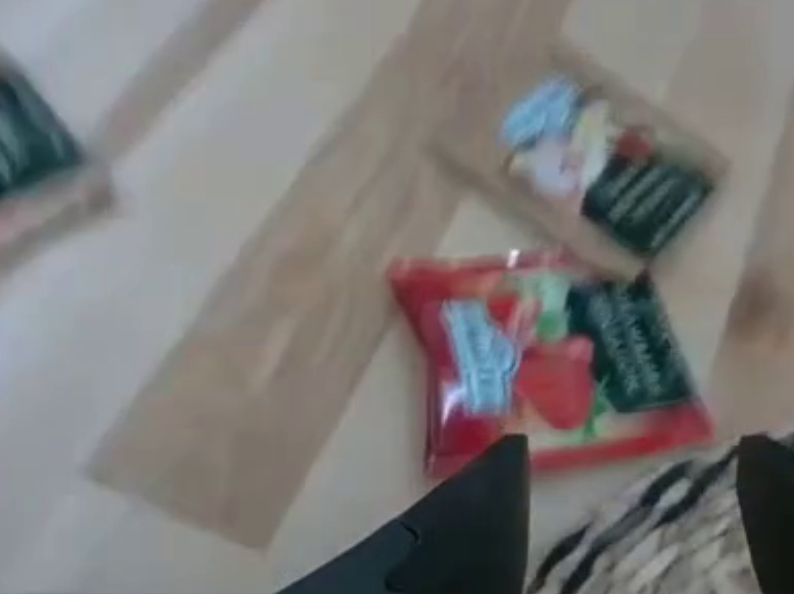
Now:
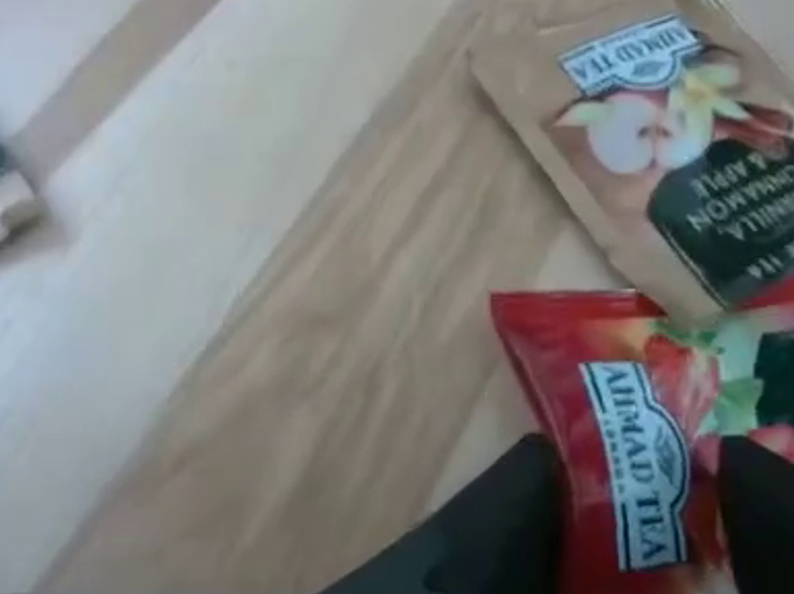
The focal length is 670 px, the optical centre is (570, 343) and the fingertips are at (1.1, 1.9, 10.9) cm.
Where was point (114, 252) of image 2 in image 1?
[158, 216]
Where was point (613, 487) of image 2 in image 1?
[461, 367]
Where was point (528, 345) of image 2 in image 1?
[414, 290]
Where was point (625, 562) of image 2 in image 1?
[469, 404]
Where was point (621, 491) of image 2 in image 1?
[466, 368]
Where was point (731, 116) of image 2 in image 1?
[614, 135]
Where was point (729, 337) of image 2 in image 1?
[549, 284]
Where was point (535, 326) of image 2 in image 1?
[419, 279]
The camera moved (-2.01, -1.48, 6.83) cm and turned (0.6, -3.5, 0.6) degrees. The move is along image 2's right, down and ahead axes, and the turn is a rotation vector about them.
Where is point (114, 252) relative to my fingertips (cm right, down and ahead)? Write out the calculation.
Match in image 1: (158, 216)
Lens distortion: small
With the camera's turn undone = (158, 216) rotated by (-0.6, 3.5, -0.6) degrees = (212, 231)
Shift in x = 212 − 114 = 98 px
Pixels from centre = 212 − 570 = -358 px
Depth = (focal length × move right − pixels from centre × move ahead) / shift = (670 × (-2.01) − (-358) × 6.83) / 98 = (-1346.7 − (-2445.14)) / 98 = 1098.44 / 98 = 11.2 cm
Right of the camera = (x − centre x) × depth / focal length = (114 − 570) × 11.2 / 670 = -7.6 cm
Down from the camera = (y − centre y) × depth / focal length = (252 − 343) × 11.2 / 670 = -1.5 cm
From the fingertips = (right, down, depth) − fingertips = (-7.6, -1.5, 11.2) − (1.1, 1.9, 10.9) = (-8.7, -3.4, 0.3) cm
If I closed now, would that point be between the fingertips? no
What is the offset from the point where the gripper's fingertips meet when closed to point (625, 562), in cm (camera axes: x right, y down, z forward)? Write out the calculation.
Match in image 1: (469, 404)
Lens distortion: small
With the camera's turn undone = (469, 404) rotated by (-0.6, 3.5, -0.6) degrees = (511, 411)
Shift in y = 411 − 562 = -151 px
Pixels from centre = 411 − 343 = 68 px
Depth = (focal length × move down − pixels from centre × move ahead) / shift = (670 × (-1.48) − 68 × 6.83) / (-151) = (-991.6 − 464.44) / (-151) = -1456.04 / (-151) = 9.6 cm
Right of the camera = (x − centre x) × depth / focal length = (625 − 570) × 9.6 / 670 = 0.8 cm
Down from the camera = (y − centre y) × depth / focal length = (562 − 343) × 9.6 / 670 = 3.1 cm
From the fingertips = (right, down, depth) − fingertips = (0.8, 3.1, 9.6) − (1.1, 1.9, 10.9) = (-0.3, 1.2, -1.3) cm
If I closed now, would that point be between the fingertips? yes
